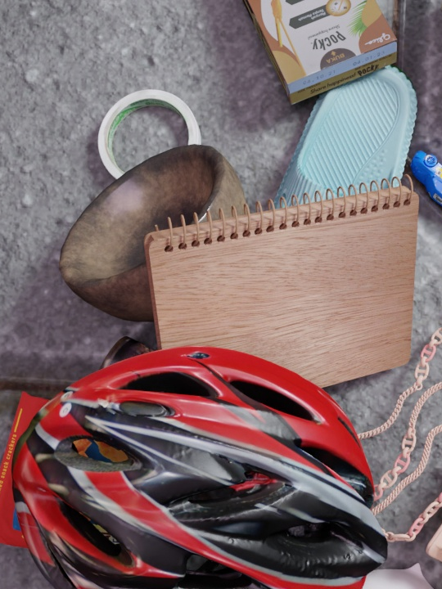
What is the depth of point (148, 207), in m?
0.585
